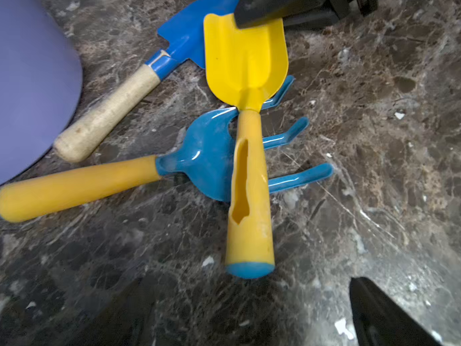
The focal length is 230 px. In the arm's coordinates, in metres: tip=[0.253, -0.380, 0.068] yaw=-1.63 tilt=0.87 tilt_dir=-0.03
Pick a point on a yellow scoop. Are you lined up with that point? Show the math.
Yellow scoop: pixel (246, 55)
Going straight down, the gripper lands at: (251, 283)
Error right in the image ≈ -0.006 m
Error up in the image ≈ 0.161 m
Image right, in the arm's axes = (cos(yaw), sin(yaw)) = (cos(-1.63), sin(-1.63)) = (-0.059, -0.998)
Image up, in the arm's axes = (-sin(yaw), cos(yaw)) = (0.998, -0.059)
Move = error right × image right + error up × image up = -0.006 × (-0.059, -0.998) + 0.161 × (0.998, -0.059) = (0.161, -0.004) m
Goal = tip + move = (0.253, -0.380) + (0.161, -0.004) = (0.414, -0.384) m
Distance to move = √(0.161² + (-0.004)²) = 0.161 m
Lined up (within 0.02 m)? 0.161 ≥ 0.02, so no
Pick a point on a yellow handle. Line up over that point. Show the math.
Yellow handle: pixel (33, 197)
Going straight down, the gripper lands at: (251, 283)
Error right in the image ≈ -0.140 m
Error up in the image ≈ 0.044 m
Image right, in the arm's axes = (cos(yaw), sin(yaw)) = (cos(-1.63), sin(-1.63)) = (-0.059, -0.998)
Image up, in the arm's axes = (-sin(yaw), cos(yaw)) = (0.998, -0.059)
Move = error right × image right + error up × image up = -0.140 × (-0.059, -0.998) + 0.044 × (0.998, -0.059) = (0.052, 0.137) m
Goal = tip + move = (0.253, -0.380) + (0.052, 0.137) = (0.305, -0.243) m
Distance to move = √(0.052² + 0.137²) = 0.147 m
Already lined up (within 0.02 m)? 0.147 ≥ 0.02, so no
